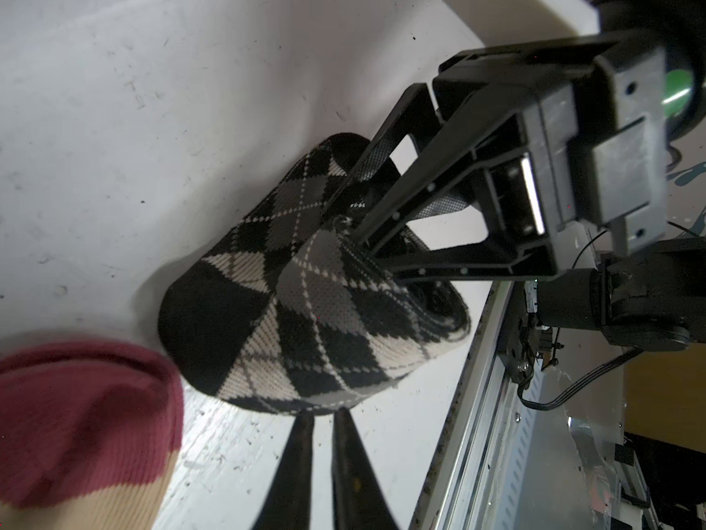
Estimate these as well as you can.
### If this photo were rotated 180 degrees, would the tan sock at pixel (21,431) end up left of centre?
no

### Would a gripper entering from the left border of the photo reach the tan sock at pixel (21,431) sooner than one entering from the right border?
yes

